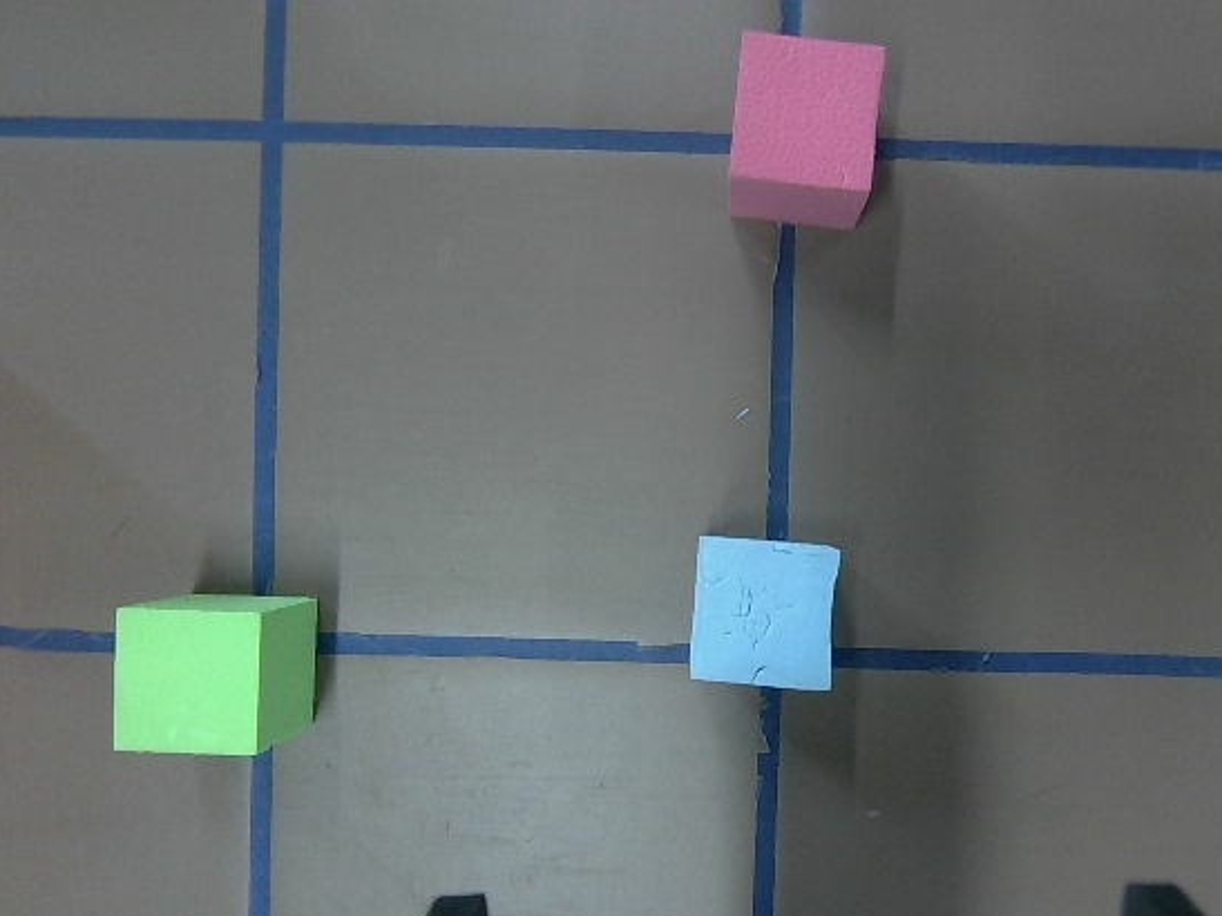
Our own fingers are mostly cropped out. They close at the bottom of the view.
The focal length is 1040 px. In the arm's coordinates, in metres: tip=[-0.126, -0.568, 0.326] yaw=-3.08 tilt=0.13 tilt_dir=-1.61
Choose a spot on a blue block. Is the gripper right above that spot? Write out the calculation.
Blue block: at (765, 590)
Where the gripper would land: (747, 689)
Gap right in the image ≈ 0.009 m
Gap up in the image ≈ 0.042 m
Image right, in the arm's axes = (cos(yaw), sin(yaw)) = (cos(-3.08), sin(-3.08)) = (-0.998, -0.062)
Image up, in the arm's axes = (-sin(yaw), cos(yaw)) = (0.062, -0.998)
Move = gap right × image right + gap up × image up = 0.009 × (-0.998, -0.062) + 0.042 × (0.062, -0.998) = (-0.006, -0.042) m
New position = tip + move = (-0.126, -0.568) + (-0.006, -0.042) = (-0.132, -0.610) m
Length of the move = √((-0.006)² + (-0.042)²) = 0.042 m
Lined up (within 0.02 m)? 0.042 ≥ 0.02, so no
